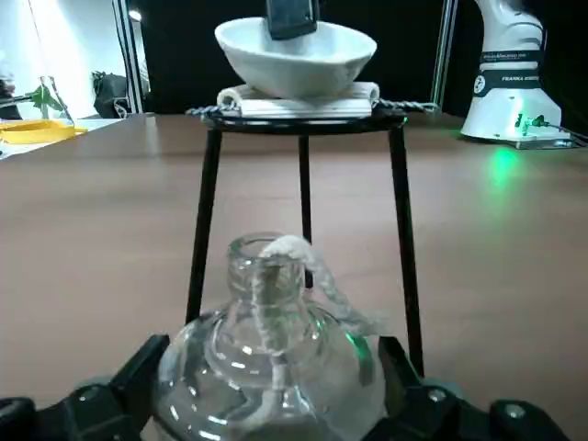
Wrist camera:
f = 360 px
**Question:** Report the horizontal and vertical correction that brings the gripper in line with the black tripod. (in metres)
**Answer:** left by 0.029, then up by 0.053

**Question:** Report the horizontal and vertical correction that brings the gripper in line with the white clay triangle. (in metres)
**Answer:** right by 0.010, then up by 0.097

**Question:** Report the horizontal and vertical correction that brings the gripper in line with the white crucible. (in metres)
**Answer:** right by 0.008, then up by 0.110

